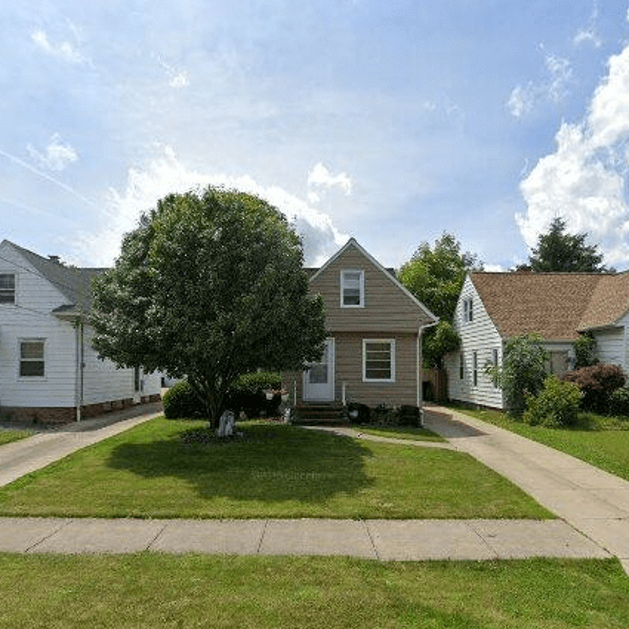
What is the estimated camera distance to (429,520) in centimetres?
686

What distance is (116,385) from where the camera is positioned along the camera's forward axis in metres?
22.7

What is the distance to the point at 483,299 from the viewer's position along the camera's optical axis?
24.1 m

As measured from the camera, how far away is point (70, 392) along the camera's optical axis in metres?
18.8

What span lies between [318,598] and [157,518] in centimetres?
339

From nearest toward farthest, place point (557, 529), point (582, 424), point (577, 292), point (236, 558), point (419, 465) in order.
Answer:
point (236, 558), point (557, 529), point (419, 465), point (582, 424), point (577, 292)

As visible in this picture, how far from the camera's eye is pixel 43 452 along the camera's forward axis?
12409mm

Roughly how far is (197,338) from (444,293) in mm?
22624

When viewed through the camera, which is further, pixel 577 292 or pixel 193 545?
pixel 577 292

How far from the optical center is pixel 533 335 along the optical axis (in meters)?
21.5

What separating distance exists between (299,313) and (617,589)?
31.6ft

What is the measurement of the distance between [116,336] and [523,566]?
415 inches

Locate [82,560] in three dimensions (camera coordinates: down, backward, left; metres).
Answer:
(2.75, -5.27, 2.59)

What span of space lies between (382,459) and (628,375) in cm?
1421

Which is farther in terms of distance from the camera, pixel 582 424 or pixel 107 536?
pixel 582 424

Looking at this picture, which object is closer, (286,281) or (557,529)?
(557,529)

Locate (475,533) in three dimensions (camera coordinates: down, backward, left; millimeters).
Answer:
(2895, -6316, -2125)

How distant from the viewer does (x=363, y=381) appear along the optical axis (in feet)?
63.2

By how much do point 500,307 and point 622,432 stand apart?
8.13 meters

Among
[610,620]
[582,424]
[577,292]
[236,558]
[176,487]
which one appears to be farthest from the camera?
[577,292]

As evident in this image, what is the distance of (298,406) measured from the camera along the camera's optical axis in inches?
712

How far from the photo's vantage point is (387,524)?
6659 millimetres

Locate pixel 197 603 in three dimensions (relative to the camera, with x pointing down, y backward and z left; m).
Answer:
(2.61, -4.24, 1.06)
